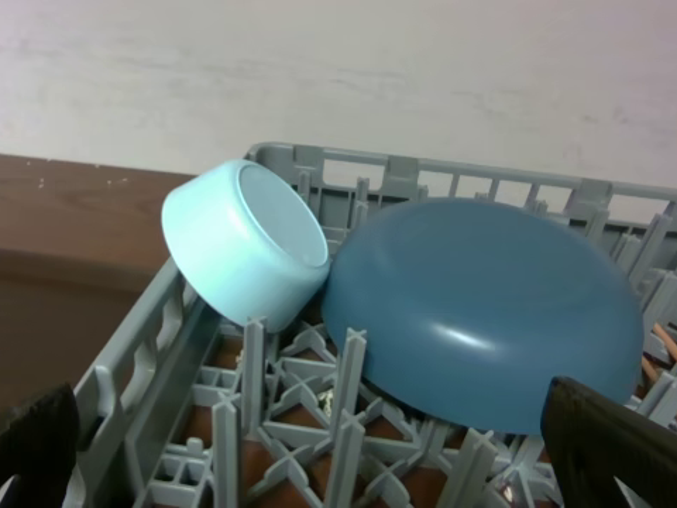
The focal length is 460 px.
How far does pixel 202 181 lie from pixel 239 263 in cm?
6.2

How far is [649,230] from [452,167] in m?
0.21

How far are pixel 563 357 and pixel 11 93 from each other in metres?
0.69

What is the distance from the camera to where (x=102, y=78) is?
21.97 inches

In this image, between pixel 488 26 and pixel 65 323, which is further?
pixel 488 26

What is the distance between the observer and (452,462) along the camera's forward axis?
0.27 m

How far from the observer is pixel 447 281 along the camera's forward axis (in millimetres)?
258

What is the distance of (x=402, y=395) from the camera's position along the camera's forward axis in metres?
0.24

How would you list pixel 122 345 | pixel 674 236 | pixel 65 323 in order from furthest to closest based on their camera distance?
pixel 674 236 → pixel 65 323 → pixel 122 345

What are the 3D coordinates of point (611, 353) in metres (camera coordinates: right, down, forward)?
(0.140, 0.051, 0.243)

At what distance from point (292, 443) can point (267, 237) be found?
12.3 centimetres

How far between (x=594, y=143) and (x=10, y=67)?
742 mm

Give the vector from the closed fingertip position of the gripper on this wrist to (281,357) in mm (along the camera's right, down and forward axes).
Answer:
(-34, 38, 222)

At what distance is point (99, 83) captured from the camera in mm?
561

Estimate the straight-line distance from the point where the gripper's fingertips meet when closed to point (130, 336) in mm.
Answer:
140

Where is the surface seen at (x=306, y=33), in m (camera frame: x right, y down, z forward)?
(-0.037, -0.257, 0.529)

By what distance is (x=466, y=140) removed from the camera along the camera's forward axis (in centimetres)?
58.2

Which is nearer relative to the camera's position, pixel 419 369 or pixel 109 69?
pixel 419 369

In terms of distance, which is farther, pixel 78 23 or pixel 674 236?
pixel 78 23

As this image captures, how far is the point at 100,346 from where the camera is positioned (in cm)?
32.2

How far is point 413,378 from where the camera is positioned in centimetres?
23.7

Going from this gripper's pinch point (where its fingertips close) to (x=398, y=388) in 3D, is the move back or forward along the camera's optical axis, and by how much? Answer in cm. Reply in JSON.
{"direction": "forward", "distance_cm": 14.8}

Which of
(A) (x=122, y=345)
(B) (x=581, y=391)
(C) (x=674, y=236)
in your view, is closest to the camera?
(B) (x=581, y=391)

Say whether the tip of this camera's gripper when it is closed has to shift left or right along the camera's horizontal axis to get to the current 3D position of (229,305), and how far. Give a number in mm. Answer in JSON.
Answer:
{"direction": "left", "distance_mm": 56}

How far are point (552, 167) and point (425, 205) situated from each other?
0.34 m

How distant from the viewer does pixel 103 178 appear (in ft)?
1.88

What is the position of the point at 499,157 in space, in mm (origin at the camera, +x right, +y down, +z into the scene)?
(204, -122, 591)
